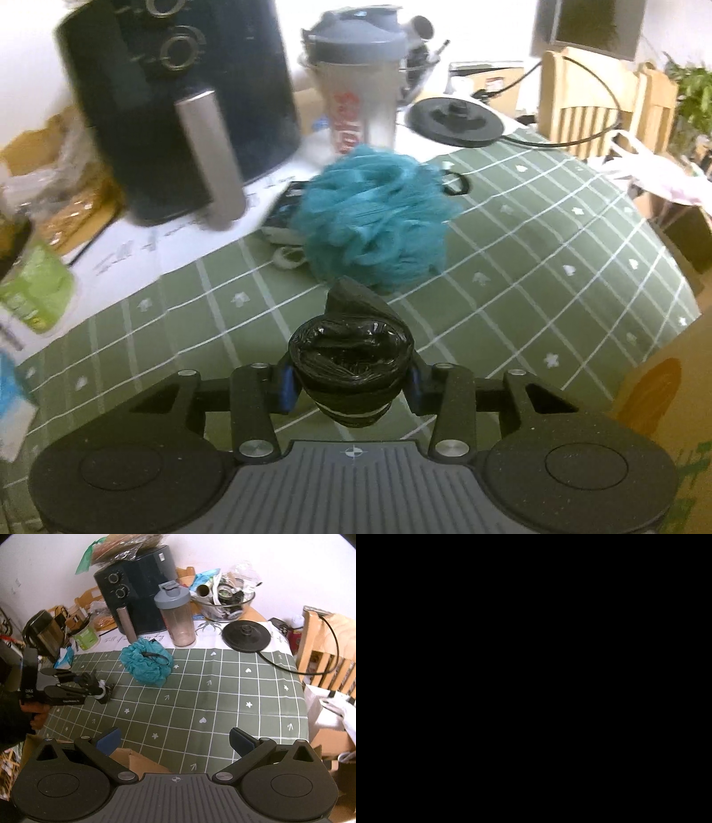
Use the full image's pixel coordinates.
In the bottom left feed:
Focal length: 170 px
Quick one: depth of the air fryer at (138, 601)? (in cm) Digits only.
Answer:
42.9
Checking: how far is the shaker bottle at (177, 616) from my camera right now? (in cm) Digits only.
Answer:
36.9
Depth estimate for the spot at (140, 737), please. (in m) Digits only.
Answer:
0.338
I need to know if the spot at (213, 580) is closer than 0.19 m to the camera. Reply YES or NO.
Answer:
NO
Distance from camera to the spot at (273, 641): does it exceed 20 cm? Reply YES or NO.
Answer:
YES
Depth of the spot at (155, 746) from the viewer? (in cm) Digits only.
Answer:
32.0
